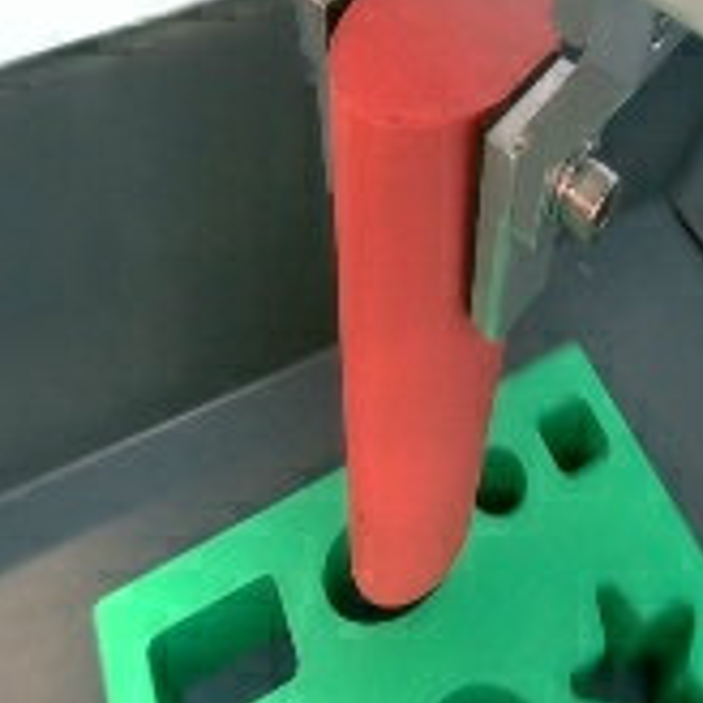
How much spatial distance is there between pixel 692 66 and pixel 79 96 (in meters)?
0.325

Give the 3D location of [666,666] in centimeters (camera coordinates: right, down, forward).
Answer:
(13.2, 9.9, 26.9)

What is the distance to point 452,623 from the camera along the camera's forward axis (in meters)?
0.258

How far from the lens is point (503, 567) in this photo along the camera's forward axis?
26.6cm

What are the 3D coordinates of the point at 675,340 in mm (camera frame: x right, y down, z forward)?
(186, -5, 371)

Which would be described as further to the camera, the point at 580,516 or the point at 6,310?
the point at 6,310

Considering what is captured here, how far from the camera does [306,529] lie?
0.280 m

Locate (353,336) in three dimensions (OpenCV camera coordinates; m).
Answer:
(0.001, -0.002, 0.144)

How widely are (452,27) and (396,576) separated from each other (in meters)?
0.127

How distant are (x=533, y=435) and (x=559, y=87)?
0.669ft

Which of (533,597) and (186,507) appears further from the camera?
(186,507)

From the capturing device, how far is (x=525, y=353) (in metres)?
0.374

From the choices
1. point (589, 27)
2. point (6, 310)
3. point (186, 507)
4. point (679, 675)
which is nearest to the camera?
point (589, 27)

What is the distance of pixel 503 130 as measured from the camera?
0.104 metres

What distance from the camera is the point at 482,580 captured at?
0.264m

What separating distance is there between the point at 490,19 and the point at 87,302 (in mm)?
252

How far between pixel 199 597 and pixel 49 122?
0.156 m

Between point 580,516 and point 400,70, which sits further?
point 580,516

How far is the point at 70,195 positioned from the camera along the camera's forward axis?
29.3 cm

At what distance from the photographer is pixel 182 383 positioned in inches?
14.18

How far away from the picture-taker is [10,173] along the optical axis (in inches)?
11.02

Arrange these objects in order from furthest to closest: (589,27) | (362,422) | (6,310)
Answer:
(6,310)
(362,422)
(589,27)
